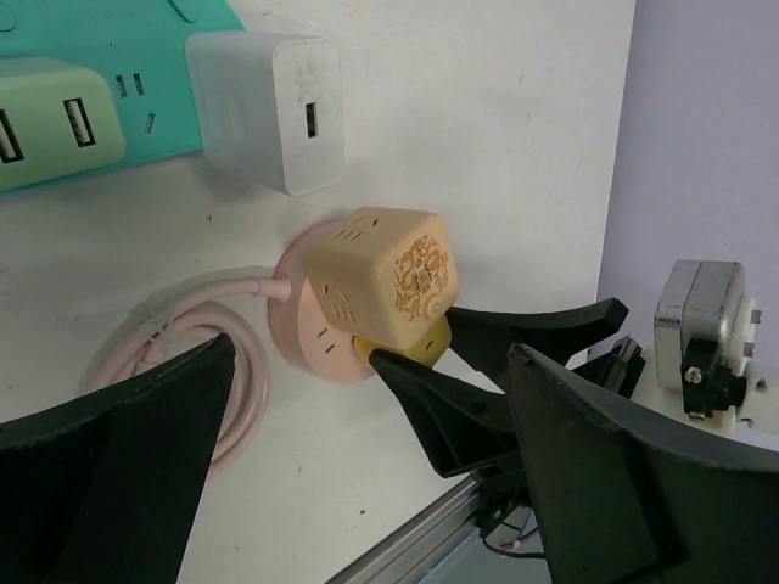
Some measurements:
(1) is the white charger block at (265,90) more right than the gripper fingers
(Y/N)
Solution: N
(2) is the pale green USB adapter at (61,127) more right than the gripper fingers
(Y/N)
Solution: N
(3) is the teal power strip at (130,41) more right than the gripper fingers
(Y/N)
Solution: N
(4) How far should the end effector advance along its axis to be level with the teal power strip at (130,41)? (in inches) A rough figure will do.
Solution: 4 in
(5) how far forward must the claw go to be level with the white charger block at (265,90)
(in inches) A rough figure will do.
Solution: 3 in
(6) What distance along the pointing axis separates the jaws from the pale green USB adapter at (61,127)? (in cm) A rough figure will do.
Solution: 3 cm
